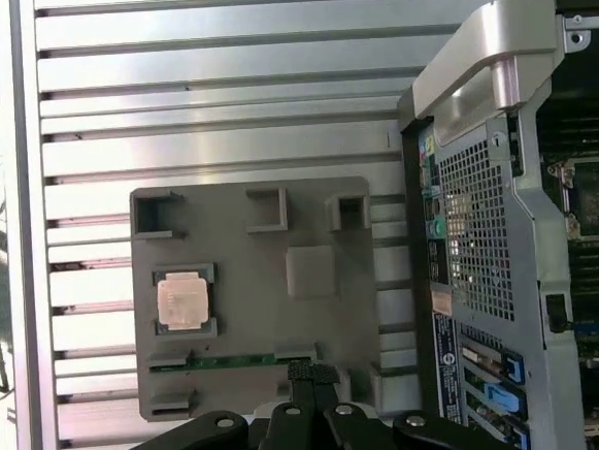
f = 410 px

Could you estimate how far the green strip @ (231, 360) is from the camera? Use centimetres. 35.6
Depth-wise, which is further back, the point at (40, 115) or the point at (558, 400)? point at (40, 115)
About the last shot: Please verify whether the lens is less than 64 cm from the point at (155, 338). Yes
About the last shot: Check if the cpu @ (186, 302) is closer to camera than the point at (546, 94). No
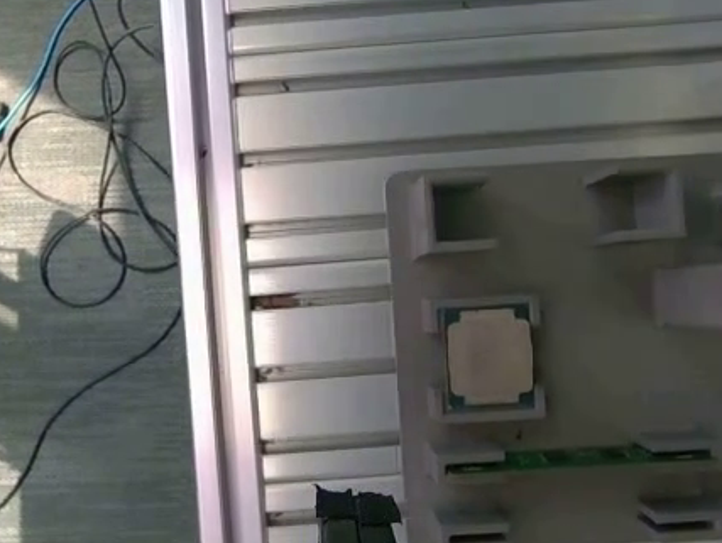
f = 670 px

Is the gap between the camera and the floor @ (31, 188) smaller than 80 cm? No
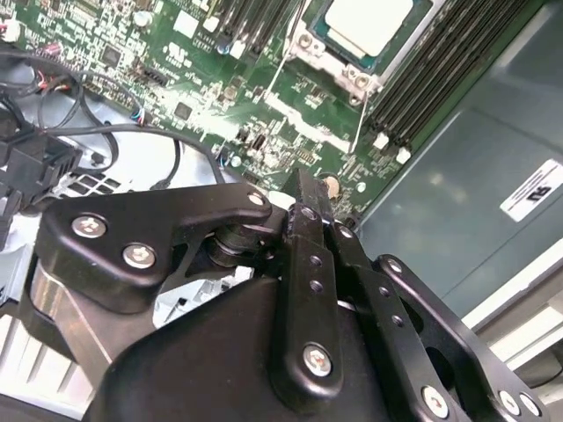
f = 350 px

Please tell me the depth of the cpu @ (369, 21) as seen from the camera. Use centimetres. 22.0
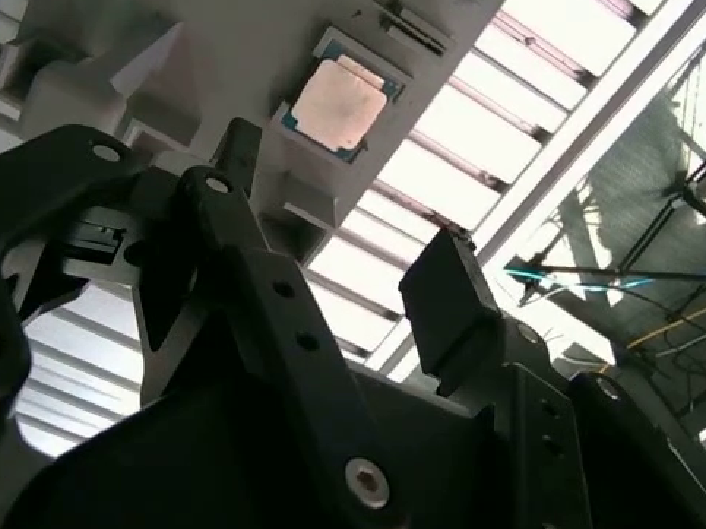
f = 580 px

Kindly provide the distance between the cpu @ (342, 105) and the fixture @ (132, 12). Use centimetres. 12.5
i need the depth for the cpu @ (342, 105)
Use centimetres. 31.6
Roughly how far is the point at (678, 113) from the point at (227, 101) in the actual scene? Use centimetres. 121.5
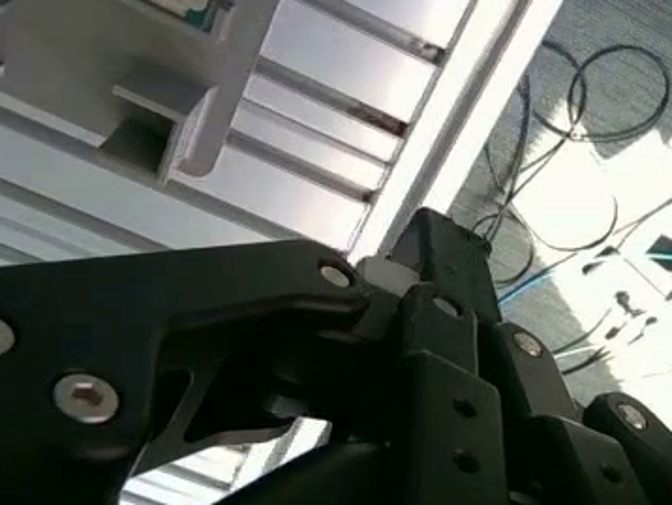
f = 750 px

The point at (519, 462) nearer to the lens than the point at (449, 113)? Yes
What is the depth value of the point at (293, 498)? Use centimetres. 7.8
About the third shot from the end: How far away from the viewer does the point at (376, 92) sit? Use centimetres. 24.8
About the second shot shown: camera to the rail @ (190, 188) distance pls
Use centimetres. 36.5
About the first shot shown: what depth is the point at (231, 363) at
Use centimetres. 35.0
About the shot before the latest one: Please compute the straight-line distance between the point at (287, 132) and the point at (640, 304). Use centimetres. 140.8
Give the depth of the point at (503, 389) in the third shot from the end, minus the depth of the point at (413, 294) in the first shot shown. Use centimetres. -28.2
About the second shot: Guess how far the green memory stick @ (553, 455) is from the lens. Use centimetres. 35.8
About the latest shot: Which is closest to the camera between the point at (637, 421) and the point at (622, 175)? point at (637, 421)
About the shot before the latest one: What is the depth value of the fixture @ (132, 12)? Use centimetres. 29.5
